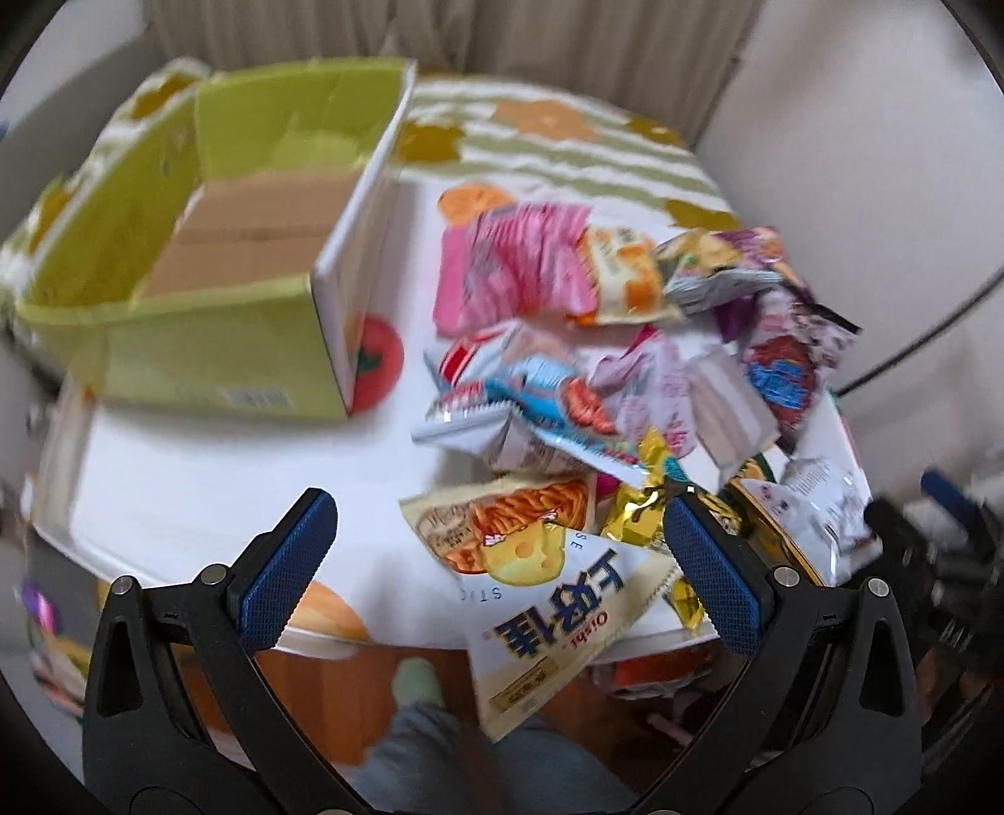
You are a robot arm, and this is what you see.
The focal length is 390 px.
**Question:** Any idea how wide the pink packet located at (x=514, y=261) is? (in centimetres)
**Answer:** Approximately 9.9 cm.

**Question:** So how far away from us is the pink packet located at (x=514, y=261) in this picture? (in centimetres)
**Answer:** It's 24.8 cm away.

